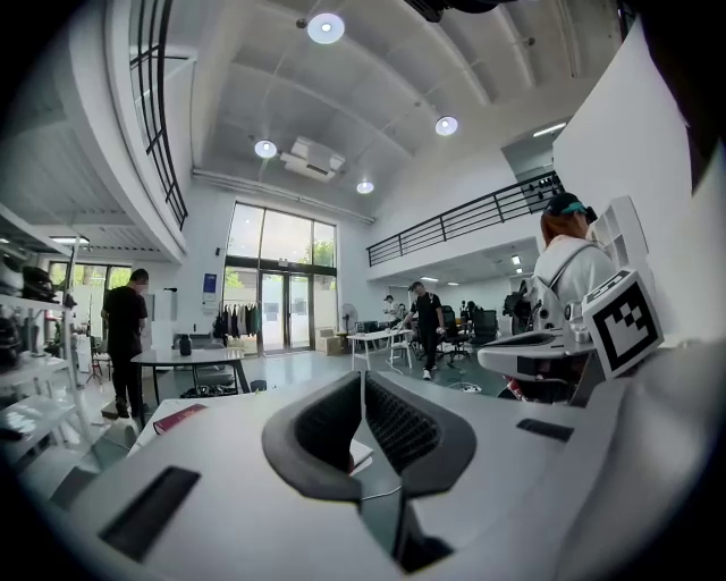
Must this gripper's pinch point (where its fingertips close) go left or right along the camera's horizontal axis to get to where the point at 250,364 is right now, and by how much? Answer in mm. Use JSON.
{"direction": "left", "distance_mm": 2564}

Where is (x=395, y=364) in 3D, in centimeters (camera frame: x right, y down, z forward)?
(74.6, 169.3, 344.3)

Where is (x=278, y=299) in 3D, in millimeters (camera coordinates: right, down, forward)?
(-2409, 398, 4796)

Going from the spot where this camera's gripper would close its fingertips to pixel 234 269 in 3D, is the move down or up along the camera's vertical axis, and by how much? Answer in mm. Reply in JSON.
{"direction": "up", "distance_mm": 485}

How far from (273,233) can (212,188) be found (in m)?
2.263

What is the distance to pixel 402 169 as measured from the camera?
5.391 m

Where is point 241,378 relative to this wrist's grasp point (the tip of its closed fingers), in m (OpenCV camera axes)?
(-1.329, 0.979, 1.442)

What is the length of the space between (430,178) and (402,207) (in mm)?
1321

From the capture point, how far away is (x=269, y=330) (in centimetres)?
447.8

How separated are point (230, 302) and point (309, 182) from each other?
4506 mm

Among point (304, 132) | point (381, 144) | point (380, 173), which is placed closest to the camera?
point (304, 132)

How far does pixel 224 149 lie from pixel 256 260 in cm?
343.9

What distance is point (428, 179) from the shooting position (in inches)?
184.62

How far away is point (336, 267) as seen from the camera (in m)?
6.010

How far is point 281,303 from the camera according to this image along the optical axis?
15.910 ft

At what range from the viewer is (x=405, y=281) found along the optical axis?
7.465 meters

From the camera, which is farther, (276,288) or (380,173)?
(380,173)

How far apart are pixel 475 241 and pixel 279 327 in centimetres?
573.9

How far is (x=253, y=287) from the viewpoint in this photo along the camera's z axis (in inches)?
170.26

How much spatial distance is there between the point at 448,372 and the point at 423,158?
20.222 feet

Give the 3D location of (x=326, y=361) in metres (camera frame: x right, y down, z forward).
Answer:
(-0.845, 1.882, 4.020)

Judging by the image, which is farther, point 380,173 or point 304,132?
point 380,173

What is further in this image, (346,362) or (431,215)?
(431,215)

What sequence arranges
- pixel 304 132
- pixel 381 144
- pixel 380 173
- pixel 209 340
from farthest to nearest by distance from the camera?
pixel 380 173 > pixel 381 144 > pixel 304 132 > pixel 209 340

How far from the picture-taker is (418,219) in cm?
503.5

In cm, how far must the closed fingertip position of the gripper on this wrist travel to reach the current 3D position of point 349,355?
475.1

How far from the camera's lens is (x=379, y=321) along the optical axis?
644.5cm
